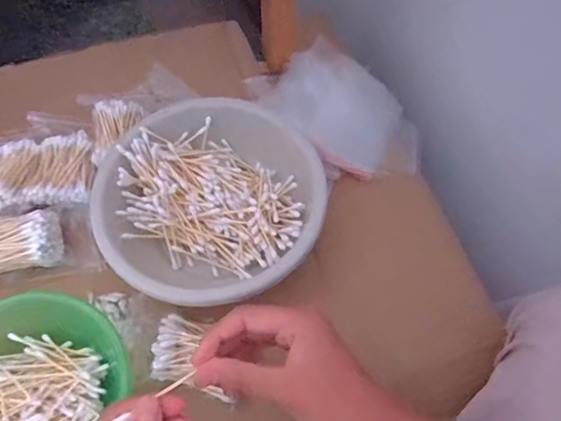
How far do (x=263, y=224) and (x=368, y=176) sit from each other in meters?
0.136

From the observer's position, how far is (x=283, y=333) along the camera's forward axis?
0.288 m

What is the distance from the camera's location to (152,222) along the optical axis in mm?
419

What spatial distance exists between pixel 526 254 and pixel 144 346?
16.71 inches

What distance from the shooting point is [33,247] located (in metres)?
0.396

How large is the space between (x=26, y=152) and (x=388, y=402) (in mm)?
404

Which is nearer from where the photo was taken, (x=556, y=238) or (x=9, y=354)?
(x=9, y=354)

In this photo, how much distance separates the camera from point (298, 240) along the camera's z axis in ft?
1.264

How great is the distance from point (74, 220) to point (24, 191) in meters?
0.053

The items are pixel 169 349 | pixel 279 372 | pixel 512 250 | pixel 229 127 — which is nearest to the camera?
pixel 279 372

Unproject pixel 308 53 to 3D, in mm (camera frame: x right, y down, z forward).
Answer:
(31, -174, 509)

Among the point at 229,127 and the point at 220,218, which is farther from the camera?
the point at 229,127

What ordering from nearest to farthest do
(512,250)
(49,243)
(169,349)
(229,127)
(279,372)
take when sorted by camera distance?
(279,372), (169,349), (49,243), (229,127), (512,250)

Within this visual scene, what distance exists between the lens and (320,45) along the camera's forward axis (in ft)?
1.653

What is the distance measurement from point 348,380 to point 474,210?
35.0cm

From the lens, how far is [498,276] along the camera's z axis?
1.861 ft

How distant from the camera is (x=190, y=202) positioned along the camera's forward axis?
415mm

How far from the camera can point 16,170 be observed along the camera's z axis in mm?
445

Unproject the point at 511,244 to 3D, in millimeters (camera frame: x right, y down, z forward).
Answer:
(270, 40, 535)

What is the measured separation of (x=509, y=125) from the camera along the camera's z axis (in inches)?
18.34

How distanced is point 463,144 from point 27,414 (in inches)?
19.82

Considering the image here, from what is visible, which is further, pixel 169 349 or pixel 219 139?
pixel 219 139

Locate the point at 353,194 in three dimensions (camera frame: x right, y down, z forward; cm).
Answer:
(7.6, -1.6, 47.9)
